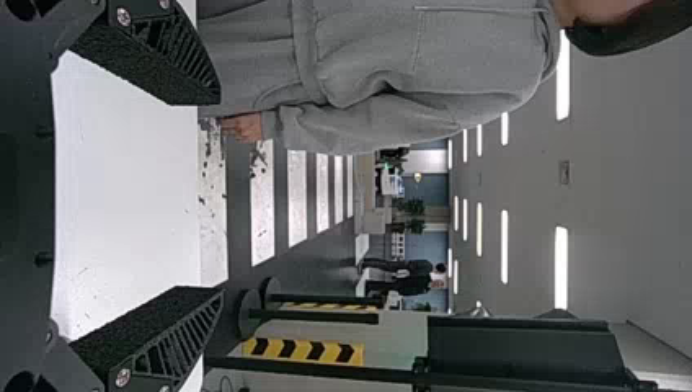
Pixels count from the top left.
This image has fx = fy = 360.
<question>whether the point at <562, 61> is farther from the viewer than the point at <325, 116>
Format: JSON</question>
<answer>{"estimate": true}</answer>
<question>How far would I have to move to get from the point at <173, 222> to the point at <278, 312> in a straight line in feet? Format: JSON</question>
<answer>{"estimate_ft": 6.2}</answer>
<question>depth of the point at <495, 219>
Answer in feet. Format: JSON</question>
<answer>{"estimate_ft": 22.3}</answer>
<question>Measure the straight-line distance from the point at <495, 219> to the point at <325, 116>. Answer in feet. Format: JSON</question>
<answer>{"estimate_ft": 21.9}</answer>
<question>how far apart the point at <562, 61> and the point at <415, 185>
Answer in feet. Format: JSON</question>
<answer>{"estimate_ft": 20.2}</answer>
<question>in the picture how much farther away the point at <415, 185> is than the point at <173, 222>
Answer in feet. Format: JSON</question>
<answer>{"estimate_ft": 30.3}</answer>
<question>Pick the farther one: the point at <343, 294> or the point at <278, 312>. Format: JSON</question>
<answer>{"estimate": "point at <343, 294>"}</answer>
